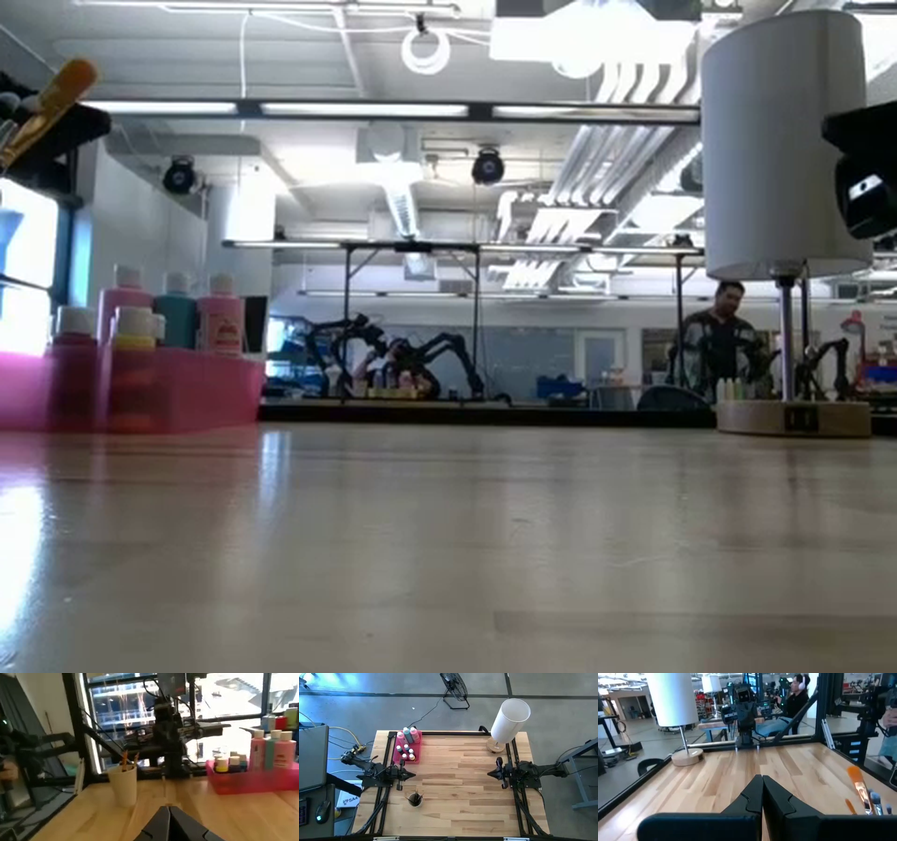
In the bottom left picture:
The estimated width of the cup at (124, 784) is 2.8 inches.
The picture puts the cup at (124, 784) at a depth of 20.8 inches.
